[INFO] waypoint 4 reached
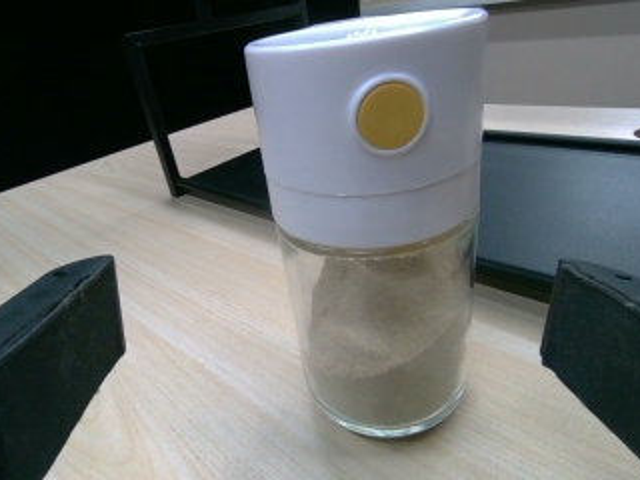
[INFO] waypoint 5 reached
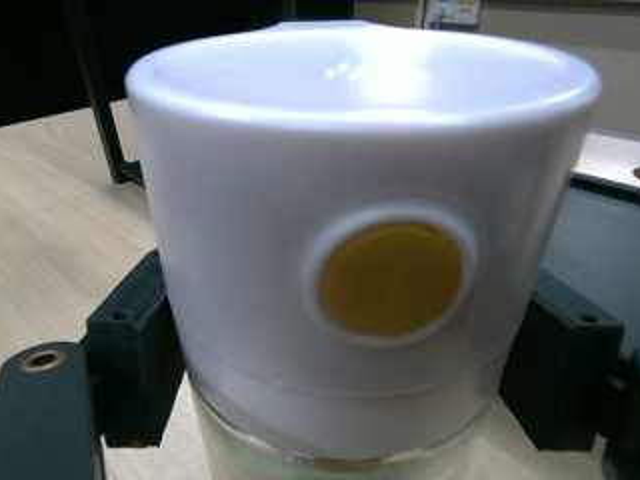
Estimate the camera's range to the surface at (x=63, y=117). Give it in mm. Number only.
520

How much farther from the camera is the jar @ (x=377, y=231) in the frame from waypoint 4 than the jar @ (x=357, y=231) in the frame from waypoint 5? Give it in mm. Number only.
75

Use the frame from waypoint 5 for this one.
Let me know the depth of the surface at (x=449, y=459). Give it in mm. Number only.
74

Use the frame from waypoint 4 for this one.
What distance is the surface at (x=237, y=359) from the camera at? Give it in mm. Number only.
217

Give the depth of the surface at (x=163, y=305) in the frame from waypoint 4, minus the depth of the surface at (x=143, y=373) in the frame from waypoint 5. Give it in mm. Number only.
197

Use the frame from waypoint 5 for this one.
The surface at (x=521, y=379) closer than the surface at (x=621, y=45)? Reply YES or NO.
YES

